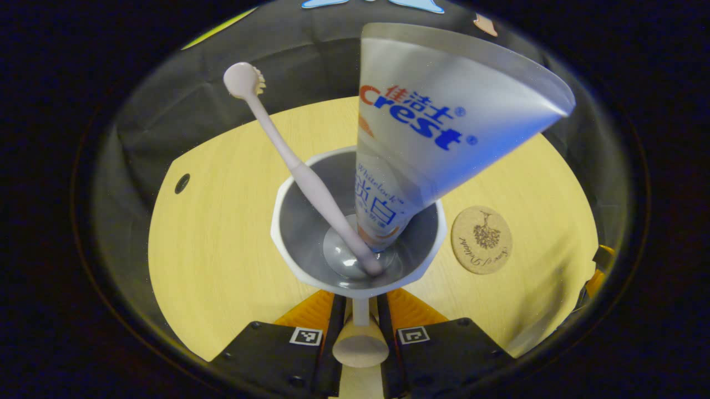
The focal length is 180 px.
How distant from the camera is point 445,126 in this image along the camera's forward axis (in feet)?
0.103

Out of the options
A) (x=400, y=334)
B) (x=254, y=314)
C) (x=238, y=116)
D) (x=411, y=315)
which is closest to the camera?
(x=400, y=334)

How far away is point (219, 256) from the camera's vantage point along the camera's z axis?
0.575 ft

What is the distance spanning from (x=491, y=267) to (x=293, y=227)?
220 millimetres

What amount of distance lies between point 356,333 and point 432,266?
5.18 inches

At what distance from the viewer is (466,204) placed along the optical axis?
19.9 centimetres

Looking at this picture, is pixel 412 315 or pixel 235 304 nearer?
pixel 412 315

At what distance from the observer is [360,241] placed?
0.331 ft

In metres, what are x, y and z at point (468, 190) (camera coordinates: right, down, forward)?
(0.154, -0.023, 0.208)

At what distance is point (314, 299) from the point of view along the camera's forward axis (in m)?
0.105

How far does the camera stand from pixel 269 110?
1.235 ft

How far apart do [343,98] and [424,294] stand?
16.83 inches

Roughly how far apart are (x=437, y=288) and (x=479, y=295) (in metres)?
0.061

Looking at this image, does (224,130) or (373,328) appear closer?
(373,328)

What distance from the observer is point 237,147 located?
0.276 meters

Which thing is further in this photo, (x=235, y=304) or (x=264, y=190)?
(x=264, y=190)

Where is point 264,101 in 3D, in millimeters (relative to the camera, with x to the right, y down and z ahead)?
(-245, -313, 345)

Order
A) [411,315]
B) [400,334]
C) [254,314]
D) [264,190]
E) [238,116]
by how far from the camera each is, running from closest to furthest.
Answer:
[400,334]
[411,315]
[254,314]
[264,190]
[238,116]

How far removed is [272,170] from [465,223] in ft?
0.906

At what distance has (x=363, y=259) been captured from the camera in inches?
4.20

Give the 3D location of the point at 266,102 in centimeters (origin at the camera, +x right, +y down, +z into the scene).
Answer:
(-23.9, -31.0, 35.1)

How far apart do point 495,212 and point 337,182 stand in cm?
21.9

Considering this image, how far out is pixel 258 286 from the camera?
15.9 centimetres
